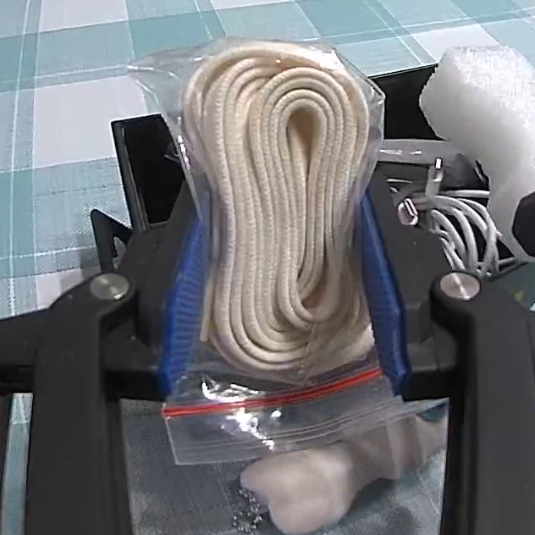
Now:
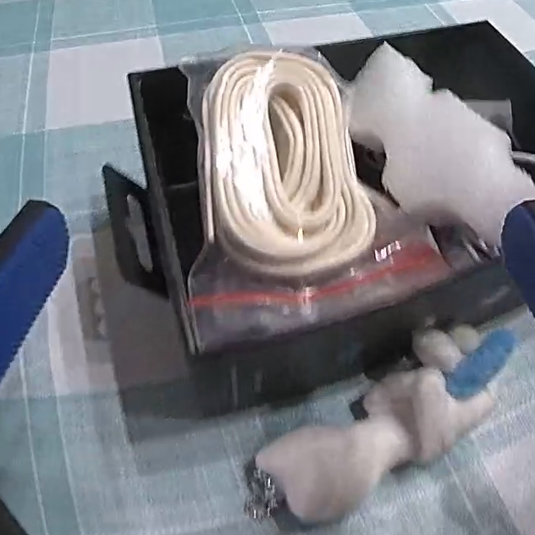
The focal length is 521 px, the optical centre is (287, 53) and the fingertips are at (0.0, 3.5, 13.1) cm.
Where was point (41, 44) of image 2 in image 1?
[25, 81]
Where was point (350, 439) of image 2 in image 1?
[328, 461]
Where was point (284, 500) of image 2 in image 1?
[268, 514]
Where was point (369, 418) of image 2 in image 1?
[346, 442]
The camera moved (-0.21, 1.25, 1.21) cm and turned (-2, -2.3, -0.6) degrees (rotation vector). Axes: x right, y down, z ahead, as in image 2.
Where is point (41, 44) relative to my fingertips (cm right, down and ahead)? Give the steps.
Same point in image 1: (25, 81)
Lens distortion: too large to triangulate
Estimated depth ≈ 32.7 cm
Right of the camera ≈ -16.8 cm
Down from the camera ≈ -0.6 cm
From the fingertips = (right, down, depth) − fingertips = (-16.8, -0.6, 32.7) − (0.0, 3.5, 13.1) = (-16.8, -4.1, 19.6) cm
Is that point where the fingertips would close? no
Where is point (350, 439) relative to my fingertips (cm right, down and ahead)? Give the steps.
Same point in image 1: (328, 461)
Lens distortion: too large to triangulate
Estimated depth ≈ 13.6 cm
Right of the camera ≈ 2.1 cm
Down from the camera ≈ 12.7 cm
From the fingertips = (right, down, depth) − fingertips = (2.1, 12.7, 13.6) − (0.0, 3.5, 13.1) = (2.1, 9.2, 0.5) cm
Is that point where the fingertips would close? no
